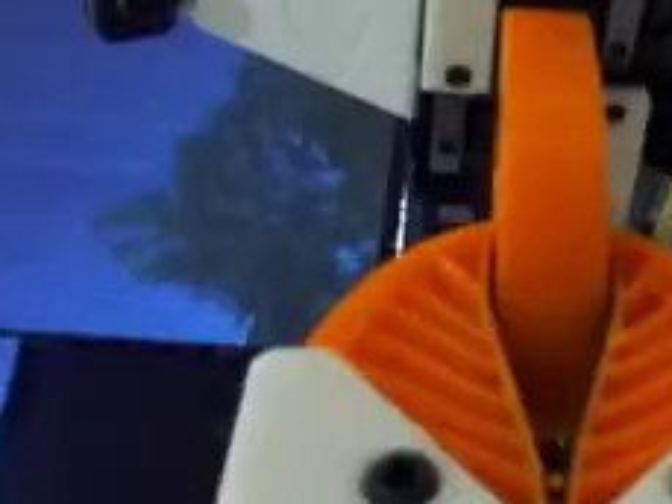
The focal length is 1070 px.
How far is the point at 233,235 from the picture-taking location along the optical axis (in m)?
2.744

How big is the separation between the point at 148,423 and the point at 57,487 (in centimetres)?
18.0

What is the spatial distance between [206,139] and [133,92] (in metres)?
0.222

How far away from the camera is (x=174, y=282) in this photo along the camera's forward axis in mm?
2727

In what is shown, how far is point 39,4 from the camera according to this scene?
9.438ft

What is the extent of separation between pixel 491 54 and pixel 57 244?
2563 millimetres

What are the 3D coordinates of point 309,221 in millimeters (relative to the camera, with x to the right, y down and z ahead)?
(-60, -78, 2733)

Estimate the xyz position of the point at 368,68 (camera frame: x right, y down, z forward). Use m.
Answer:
(0.010, -0.057, 0.331)

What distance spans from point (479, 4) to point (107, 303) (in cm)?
251.5

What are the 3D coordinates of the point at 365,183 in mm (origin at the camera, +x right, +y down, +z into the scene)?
(77, -175, 2730)

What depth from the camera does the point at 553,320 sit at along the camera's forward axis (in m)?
0.169

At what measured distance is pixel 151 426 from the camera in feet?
6.740

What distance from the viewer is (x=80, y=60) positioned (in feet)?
9.339

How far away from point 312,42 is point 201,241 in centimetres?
242.7

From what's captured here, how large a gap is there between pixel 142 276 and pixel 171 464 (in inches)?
31.28

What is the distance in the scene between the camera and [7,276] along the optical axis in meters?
2.744

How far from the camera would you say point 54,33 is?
2863 mm

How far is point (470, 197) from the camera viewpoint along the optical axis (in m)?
0.329
